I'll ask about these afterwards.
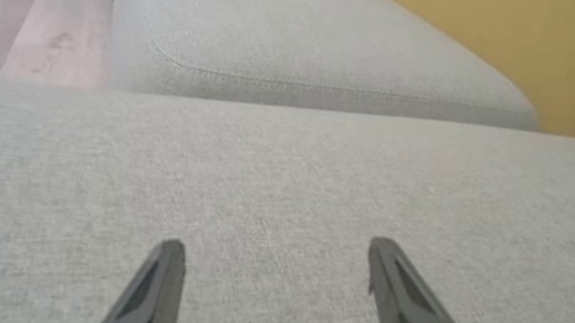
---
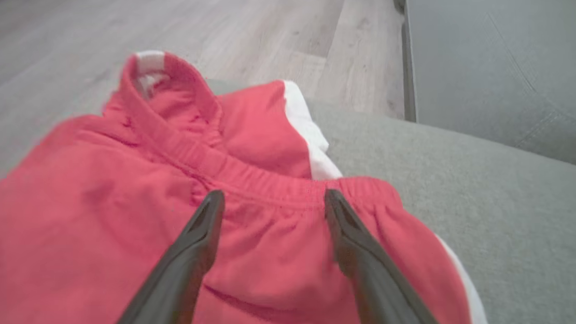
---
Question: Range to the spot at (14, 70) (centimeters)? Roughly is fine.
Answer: ~75 cm

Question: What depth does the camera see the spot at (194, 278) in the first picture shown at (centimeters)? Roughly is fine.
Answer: ~16 cm

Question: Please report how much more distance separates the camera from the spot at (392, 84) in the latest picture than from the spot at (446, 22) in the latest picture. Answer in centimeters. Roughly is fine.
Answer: ~33 cm

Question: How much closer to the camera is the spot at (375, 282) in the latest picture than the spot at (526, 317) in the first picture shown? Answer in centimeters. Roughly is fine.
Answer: 11 cm

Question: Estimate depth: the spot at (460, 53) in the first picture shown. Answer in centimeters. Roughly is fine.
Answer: ~72 cm

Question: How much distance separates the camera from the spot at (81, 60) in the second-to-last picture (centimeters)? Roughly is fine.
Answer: ~125 cm

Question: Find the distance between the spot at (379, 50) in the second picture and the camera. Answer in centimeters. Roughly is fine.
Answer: ~106 cm

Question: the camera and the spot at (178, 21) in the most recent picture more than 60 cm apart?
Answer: yes

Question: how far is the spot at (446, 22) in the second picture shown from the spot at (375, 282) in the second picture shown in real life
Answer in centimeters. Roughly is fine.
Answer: ~70 cm

